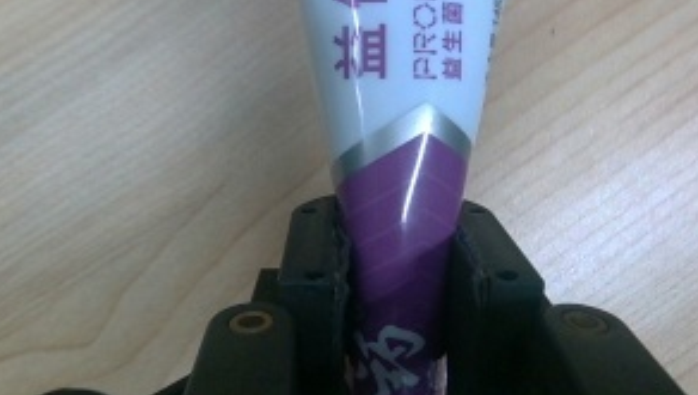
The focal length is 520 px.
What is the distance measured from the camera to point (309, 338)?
0.253 ft

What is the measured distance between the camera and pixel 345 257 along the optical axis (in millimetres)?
87

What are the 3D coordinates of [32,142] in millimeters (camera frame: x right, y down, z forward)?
(-88, -15, 142)

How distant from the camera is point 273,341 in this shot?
6.8 centimetres

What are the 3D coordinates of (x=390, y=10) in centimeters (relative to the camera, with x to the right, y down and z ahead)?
(0.6, -2.8, 8.1)

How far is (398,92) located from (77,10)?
0.353 ft

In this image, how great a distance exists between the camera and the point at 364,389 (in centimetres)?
9.1

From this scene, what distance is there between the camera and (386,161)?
0.085 m

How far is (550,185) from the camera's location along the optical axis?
146mm

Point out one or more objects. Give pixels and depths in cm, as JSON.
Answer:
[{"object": "tube", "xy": [405, 118], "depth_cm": 8.4}]

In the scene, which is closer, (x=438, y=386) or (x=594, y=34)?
(x=438, y=386)

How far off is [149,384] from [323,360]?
0.287ft

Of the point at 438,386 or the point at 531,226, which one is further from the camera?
the point at 531,226

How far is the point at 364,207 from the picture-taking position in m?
0.087

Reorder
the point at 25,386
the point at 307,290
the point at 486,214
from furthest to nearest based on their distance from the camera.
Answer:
the point at 25,386
the point at 486,214
the point at 307,290

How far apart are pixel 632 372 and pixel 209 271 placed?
110 millimetres

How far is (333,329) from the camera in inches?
3.04
